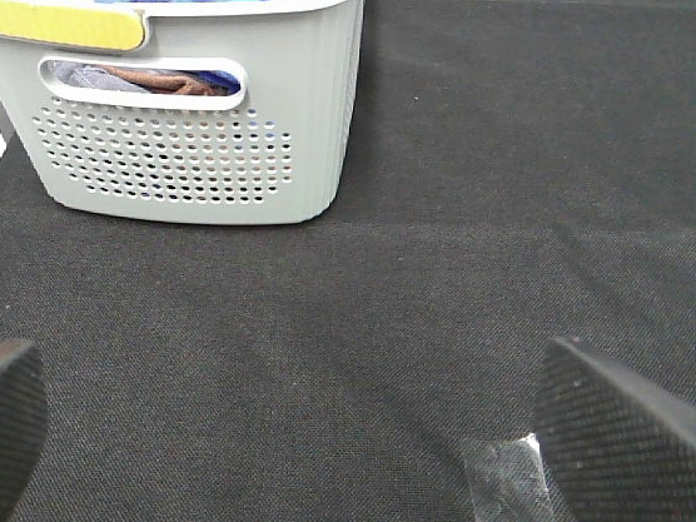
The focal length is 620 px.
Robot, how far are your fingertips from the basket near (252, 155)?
29.6 cm.
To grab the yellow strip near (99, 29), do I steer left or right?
Left.
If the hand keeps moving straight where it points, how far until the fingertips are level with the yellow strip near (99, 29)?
24.2 cm.
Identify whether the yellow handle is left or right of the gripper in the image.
Left.
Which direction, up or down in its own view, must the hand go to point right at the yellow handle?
Up.
